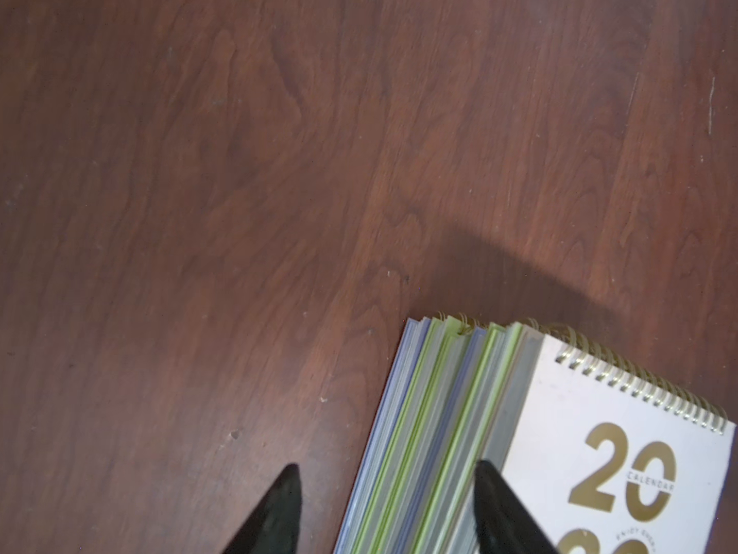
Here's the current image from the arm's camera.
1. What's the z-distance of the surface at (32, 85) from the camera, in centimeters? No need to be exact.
Roughly 15 centimeters from the viewpoint.
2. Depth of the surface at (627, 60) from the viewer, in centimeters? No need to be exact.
About 26 centimeters.
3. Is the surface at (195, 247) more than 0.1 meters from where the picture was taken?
Yep.
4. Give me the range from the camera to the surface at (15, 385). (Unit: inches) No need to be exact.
It's 6 inches away.
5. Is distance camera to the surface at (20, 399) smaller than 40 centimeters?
Yep.
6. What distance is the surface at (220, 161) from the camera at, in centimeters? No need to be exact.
The camera is 17 centimeters from the surface at (220, 161).
